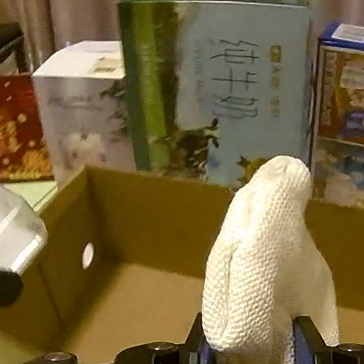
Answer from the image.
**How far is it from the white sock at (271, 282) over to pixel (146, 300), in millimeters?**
395

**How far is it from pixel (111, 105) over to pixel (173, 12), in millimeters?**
145

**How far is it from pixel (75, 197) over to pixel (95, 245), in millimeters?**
73

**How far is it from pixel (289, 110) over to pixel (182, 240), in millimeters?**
177

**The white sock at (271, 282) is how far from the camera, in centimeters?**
11.3

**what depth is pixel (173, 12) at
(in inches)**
18.3

